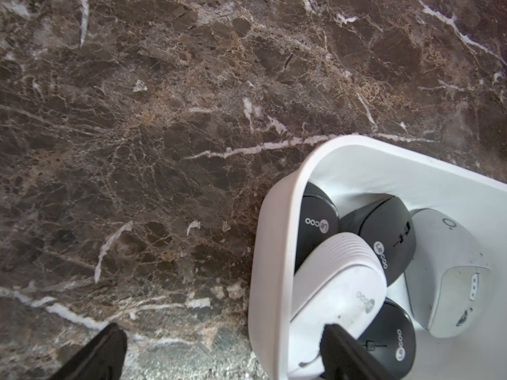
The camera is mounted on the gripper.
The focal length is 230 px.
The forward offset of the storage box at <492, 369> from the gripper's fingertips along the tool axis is 2.1 inches.
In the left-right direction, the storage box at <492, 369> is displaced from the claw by 8.9 inches right.
